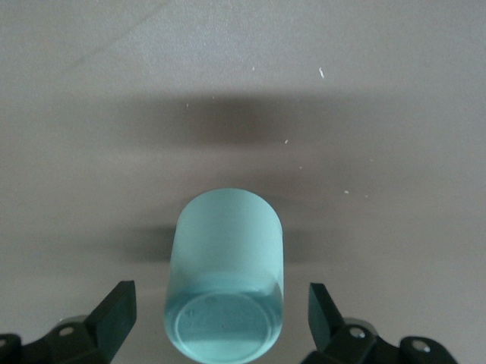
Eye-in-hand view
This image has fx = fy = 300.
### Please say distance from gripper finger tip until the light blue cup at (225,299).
Around 39 millimeters.

